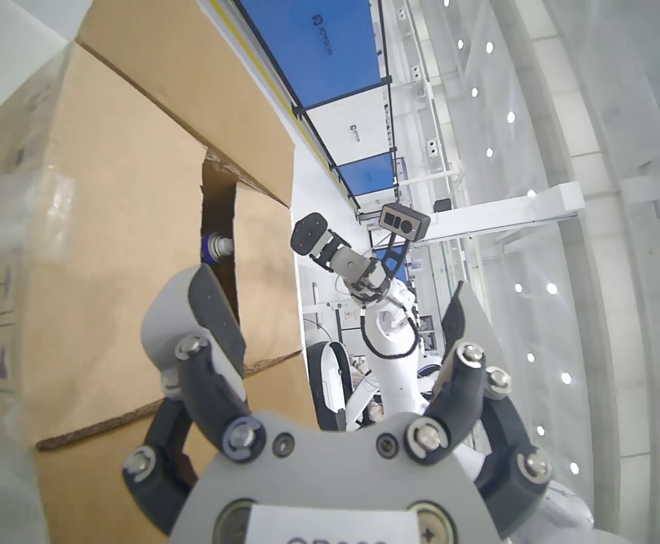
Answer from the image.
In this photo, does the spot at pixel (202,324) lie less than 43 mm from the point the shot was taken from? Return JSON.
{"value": false}
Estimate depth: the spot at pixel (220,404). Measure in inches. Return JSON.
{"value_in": 2.6}
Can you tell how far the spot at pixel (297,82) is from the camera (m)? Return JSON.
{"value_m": 2.481}
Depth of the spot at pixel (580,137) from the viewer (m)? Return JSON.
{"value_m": 3.736}
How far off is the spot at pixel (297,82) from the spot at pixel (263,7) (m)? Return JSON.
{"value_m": 0.746}
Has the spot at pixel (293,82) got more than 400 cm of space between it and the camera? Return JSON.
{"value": false}
